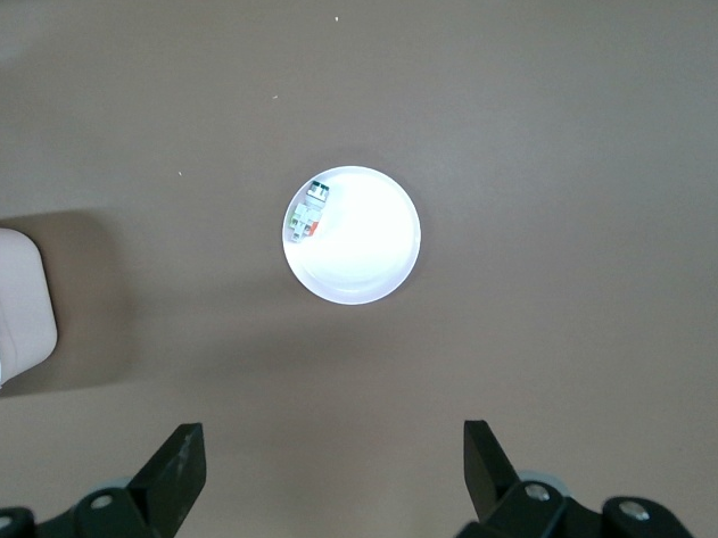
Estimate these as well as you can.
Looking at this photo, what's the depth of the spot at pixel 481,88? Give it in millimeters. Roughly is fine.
570
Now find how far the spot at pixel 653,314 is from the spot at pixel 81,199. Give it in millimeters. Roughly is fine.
809
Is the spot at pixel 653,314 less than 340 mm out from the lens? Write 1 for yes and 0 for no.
0
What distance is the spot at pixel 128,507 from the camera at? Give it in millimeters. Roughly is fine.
102
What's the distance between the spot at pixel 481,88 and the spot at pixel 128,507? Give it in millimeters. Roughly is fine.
592
